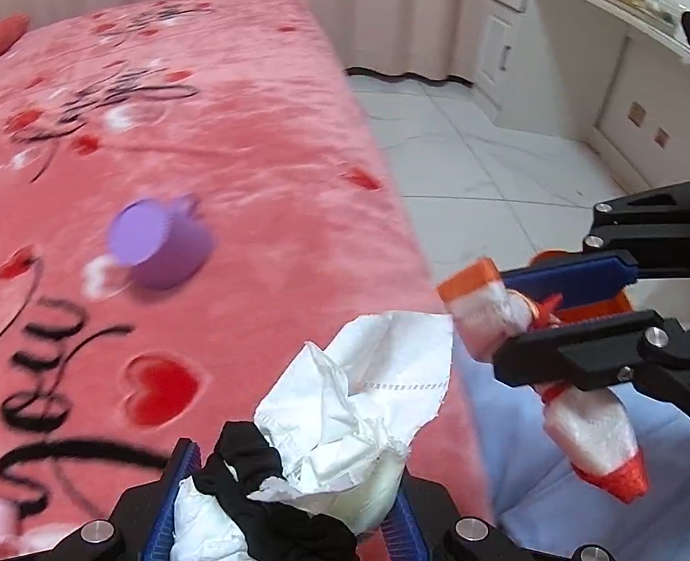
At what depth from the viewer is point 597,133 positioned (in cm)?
172.1

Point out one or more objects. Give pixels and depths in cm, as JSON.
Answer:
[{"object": "bed", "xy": [213, 109], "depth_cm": 52.3}, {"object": "black scrap", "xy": [284, 518], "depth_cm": 7.7}, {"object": "purple cup", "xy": [162, 243], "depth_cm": 27.8}, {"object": "crumpled tissue wad", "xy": [347, 426], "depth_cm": 9.0}]

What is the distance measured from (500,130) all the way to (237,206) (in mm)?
1632

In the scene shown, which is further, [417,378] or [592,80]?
[592,80]

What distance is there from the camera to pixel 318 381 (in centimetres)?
9.8

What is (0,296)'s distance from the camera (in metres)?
0.299

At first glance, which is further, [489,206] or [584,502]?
[489,206]

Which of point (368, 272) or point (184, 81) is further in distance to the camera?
point (184, 81)

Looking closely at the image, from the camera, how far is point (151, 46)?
0.759m

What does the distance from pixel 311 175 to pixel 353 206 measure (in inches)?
2.27

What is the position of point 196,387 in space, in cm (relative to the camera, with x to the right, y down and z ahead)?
(-9.4, 6.7, 25.8)

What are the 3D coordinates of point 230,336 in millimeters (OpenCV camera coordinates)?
(-78, 38, 286)

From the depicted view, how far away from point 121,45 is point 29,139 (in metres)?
0.441

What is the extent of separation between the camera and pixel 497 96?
1657 millimetres

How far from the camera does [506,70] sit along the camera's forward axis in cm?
152.7

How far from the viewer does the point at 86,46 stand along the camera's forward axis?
82.1 cm

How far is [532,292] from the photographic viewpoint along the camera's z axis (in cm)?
13.5

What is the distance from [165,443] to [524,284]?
21.5 cm
